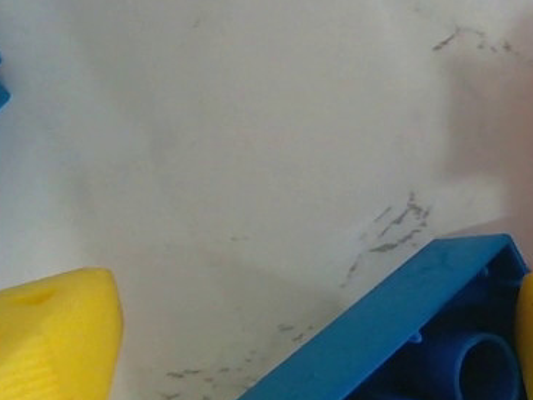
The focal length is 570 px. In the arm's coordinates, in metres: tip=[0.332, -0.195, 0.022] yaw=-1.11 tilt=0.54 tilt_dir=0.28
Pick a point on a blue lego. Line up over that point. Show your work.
Blue lego: at (409, 386)
Going straight down, the gripper lands at: (311, 280)
Offset right in the image: about 0.013 m
Offset up in the image: about -0.011 m
Image right, in the arm's axes = (cos(yaw), sin(yaw)) = (cos(-1.11), sin(-1.11)) = (0.445, -0.896)
Image up, in the arm's axes = (-sin(yaw), cos(yaw)) = (0.896, 0.445)
Move = offset right * image right + offset up * image up = 0.013 * (0.445, -0.896) + (-0.011) * (0.896, 0.445) = (-0.004, -0.017) m
Goal = tip + move = (0.332, -0.195) + (-0.004, -0.017) = (0.328, -0.212) m
Length of the move = sqrt((-0.004)^2 + (-0.017)^2) = 0.017 m
Lined up to begin with (within 0.02 m)? 0.017 < 0.02, so yes
